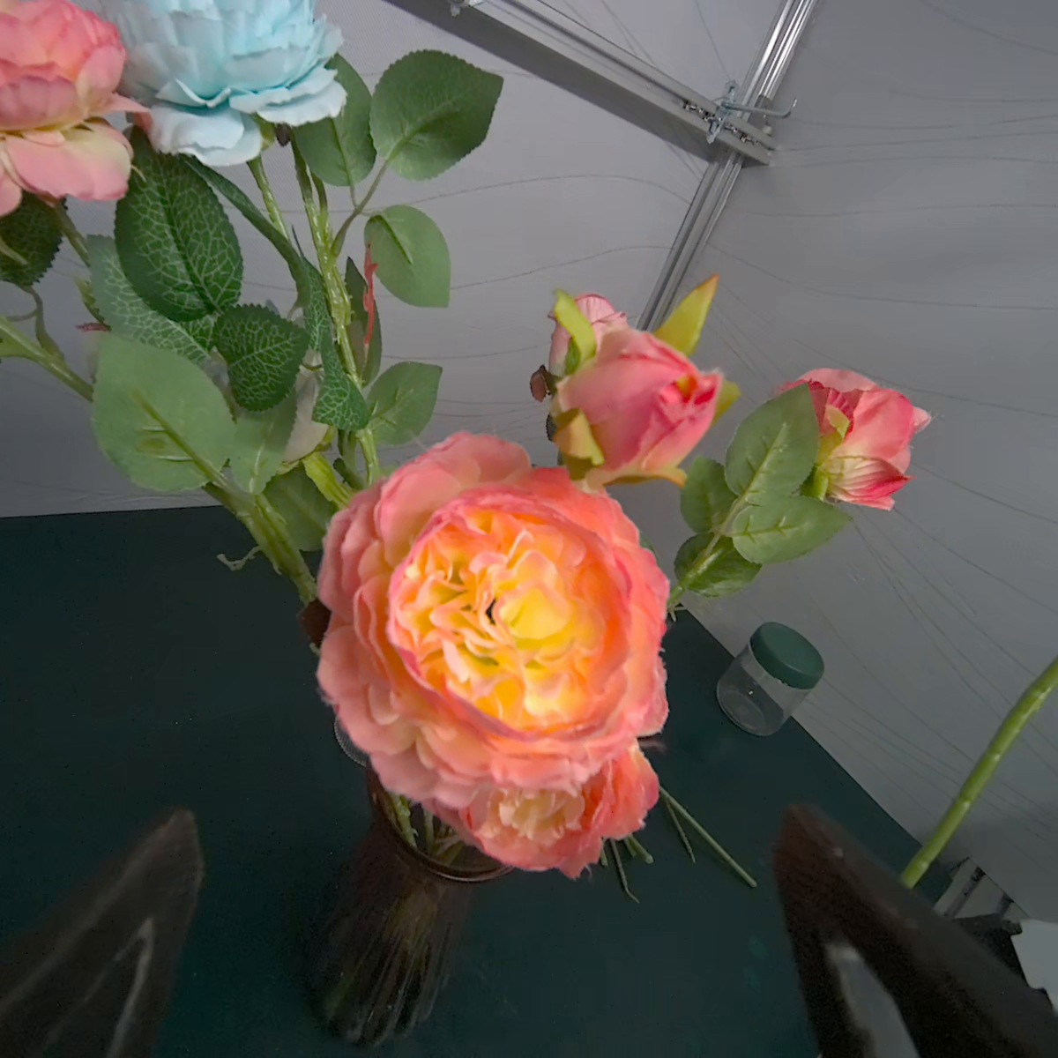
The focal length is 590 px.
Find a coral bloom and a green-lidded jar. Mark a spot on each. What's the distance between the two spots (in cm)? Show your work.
Coral bloom: at (490, 582), depth ≈ 12.8 cm
Green-lidded jar: at (767, 681), depth ≈ 69.2 cm
Offset in the image plane ≈ 37.0 cm
Depth offset = 69.2 - 12.8 = 56.4 cm
Straight-line distance = √(offset in the image plane² + depth offset²) = √(37.0² + 56.4²) = 67.5 cm
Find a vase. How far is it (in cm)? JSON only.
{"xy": [384, 942], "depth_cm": 33.4}
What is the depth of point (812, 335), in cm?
79.1
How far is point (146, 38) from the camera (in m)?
0.151
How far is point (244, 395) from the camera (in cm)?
18.9
